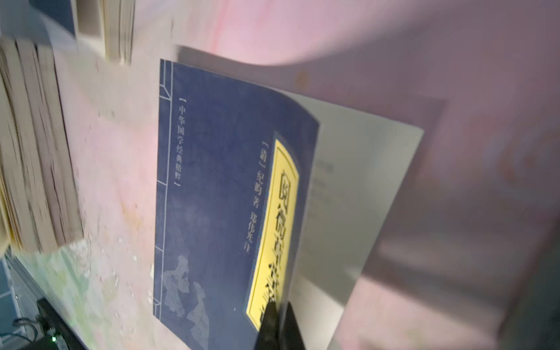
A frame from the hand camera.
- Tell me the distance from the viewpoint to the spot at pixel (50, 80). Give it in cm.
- around 19.4 cm
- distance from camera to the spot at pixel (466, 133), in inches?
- around 3.1 in
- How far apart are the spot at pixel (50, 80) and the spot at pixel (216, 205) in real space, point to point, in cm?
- around 20.4 cm
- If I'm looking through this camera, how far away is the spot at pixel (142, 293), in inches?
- around 8.1 in
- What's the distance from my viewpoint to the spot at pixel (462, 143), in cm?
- around 7.9 cm
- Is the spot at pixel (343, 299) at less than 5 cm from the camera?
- no
